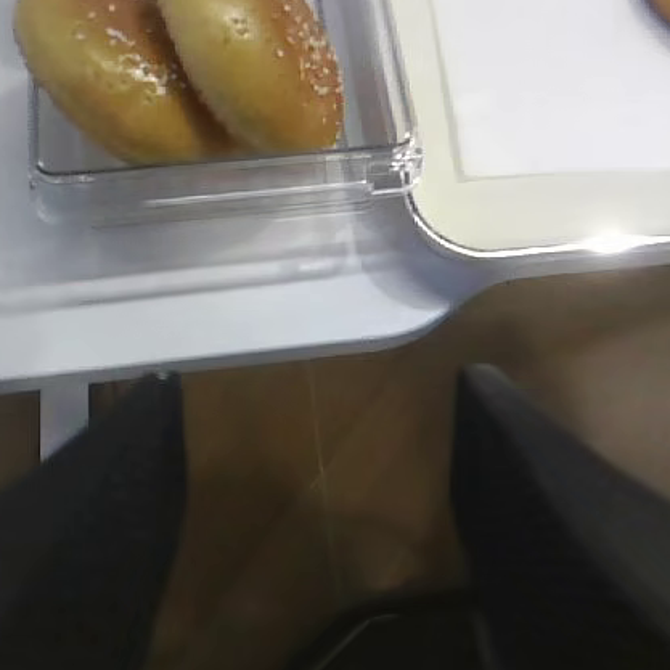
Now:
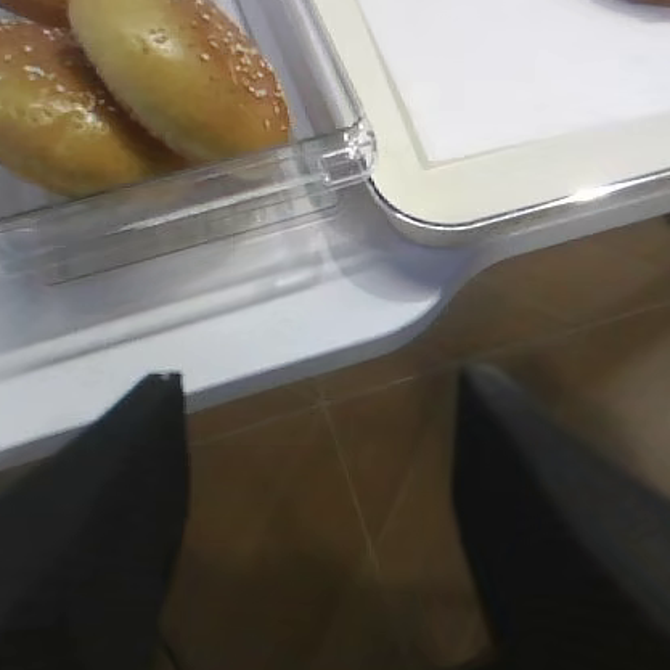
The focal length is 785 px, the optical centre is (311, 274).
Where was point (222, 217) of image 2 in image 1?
[263, 199]
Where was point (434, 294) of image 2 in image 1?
[443, 306]
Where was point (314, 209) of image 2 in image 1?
[348, 201]
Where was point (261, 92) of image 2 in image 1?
[323, 89]
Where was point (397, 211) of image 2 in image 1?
[427, 226]
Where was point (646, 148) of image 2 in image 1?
out of view
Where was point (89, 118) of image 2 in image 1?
[160, 91]
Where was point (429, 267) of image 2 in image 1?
[443, 276]
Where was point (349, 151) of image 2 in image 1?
[395, 165]
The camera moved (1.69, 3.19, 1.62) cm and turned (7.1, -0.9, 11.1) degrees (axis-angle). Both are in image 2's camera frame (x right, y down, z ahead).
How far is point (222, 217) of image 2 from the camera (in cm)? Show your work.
Same point in image 1: (263, 199)
Lens distortion: small
Corrected for the turn = (263, 199) rotated by (-7.1, 0.9, -11.1) degrees = (271, 305)
Shift in y = 305 - 217 = 88 px
Pixels from centre = 305 - 274 = 31 px
Depth = (focal length · move down - pixels from centre · move ahead) / shift = (785 · 3.19 - 31 · 1.62) / 88 = (2504.15 - 50.22) / 88 = 2453.93 / 88 = 27.9 cm
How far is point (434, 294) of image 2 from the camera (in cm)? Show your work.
Same point in image 1: (443, 306)
Lens distortion: small
Corrected for the turn = (443, 306) rotated by (-7.1, 0.9, -11.1) degrees = (470, 376)
Shift in y = 376 - 294 = 82 px
Pixels from centre = 376 - 274 = 102 px
Depth = (focal length · move down - pixels from centre · move ahead) / shift = (785 · 3.19 - 102 · 1.62) / 82 = (2504.15 - 165.24) / 82 = 2338.91 / 82 = 28.5 cm
